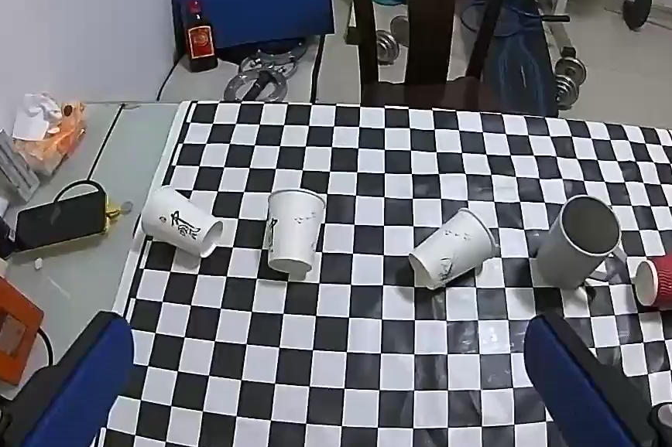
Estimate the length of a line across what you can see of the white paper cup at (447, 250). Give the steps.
Physical size: about 6.0 cm
Edge pixels: (433, 233), (467, 272)
Size in pixels = sqrt((467 - 433)^2 + (272 - 233)^2) = 52 px
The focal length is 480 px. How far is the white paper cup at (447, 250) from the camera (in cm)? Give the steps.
Distance from the camera = focal length * physical size / size in pixels = 480 * 6.0 / 52 = 55.4 cm
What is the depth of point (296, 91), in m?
1.189
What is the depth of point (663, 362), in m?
0.454
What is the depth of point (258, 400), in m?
0.472
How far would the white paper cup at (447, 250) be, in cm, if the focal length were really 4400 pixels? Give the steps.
Distance from the camera = focal length * physical size / size in pixels = 4400 * 6.0 / 52 = 507.7 cm
